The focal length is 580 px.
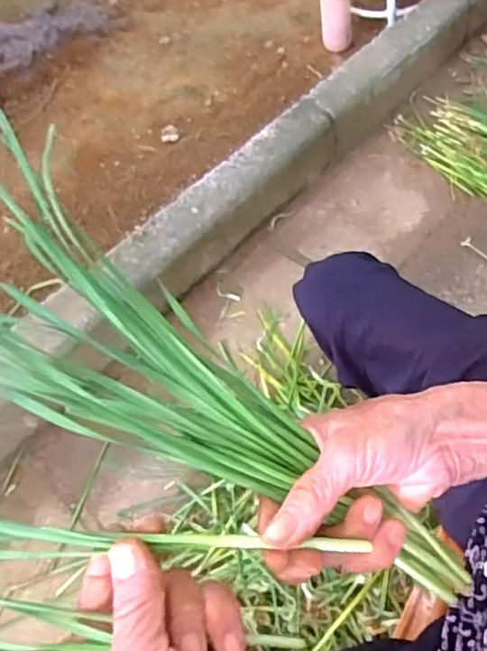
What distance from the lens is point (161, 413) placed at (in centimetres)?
31.1

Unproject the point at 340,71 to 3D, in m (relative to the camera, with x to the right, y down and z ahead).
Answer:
(0.205, -0.545, 1.153)

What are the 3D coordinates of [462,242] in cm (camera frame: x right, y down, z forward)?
(40.6, -15.4, 101.1)

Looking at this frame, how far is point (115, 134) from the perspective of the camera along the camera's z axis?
1307 millimetres

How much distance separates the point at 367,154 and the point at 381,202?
0.500 feet

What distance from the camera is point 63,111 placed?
4.545 feet

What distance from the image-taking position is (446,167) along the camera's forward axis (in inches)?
44.23

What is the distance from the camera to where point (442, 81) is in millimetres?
1260

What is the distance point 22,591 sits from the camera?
0.880m

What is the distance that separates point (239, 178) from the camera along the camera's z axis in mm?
1031

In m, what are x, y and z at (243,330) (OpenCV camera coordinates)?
(0.006, 0.000, 1.021)

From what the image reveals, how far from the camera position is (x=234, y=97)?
4.427ft

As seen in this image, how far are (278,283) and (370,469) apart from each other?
776 millimetres

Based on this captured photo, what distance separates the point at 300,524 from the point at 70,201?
3.424 ft

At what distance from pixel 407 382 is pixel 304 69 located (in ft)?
3.614

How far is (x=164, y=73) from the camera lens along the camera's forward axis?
1421mm

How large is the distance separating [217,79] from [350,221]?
1.882 feet

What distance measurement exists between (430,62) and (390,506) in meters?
1.217
